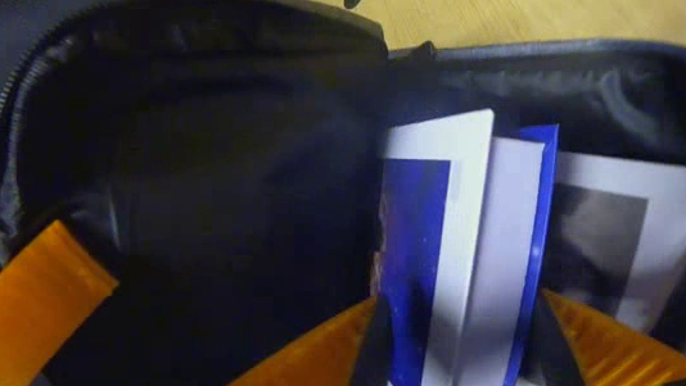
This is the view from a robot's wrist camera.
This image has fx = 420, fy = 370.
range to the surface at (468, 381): 0.128 metres
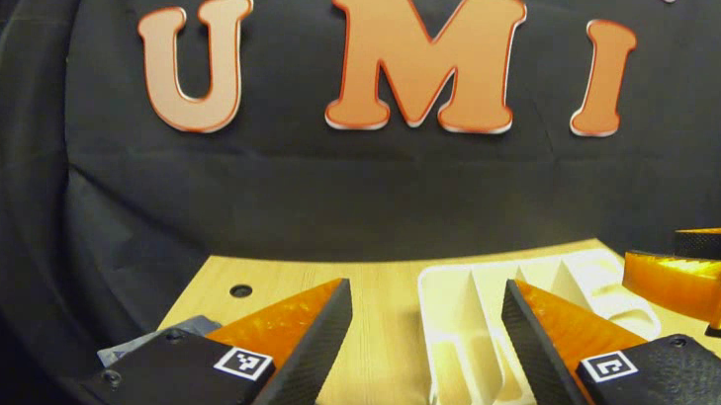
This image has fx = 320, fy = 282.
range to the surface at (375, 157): 0.606 metres
